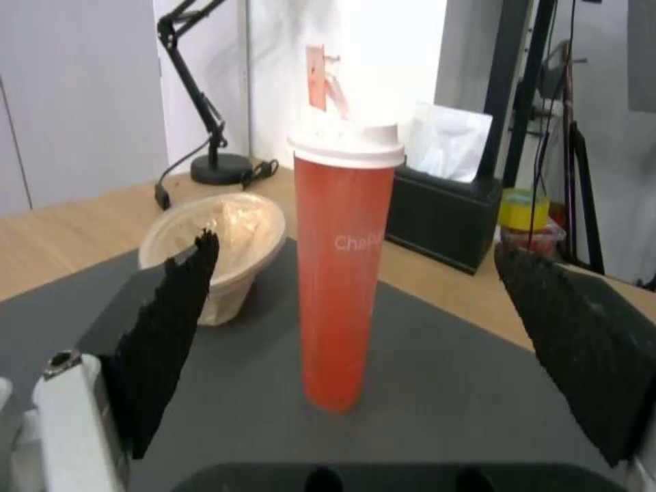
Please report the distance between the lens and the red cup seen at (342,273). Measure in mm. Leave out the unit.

243

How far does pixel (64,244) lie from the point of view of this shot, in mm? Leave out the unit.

496

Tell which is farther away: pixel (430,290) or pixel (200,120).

pixel (200,120)

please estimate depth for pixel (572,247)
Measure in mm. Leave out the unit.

2102

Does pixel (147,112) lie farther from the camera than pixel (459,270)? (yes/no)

Yes

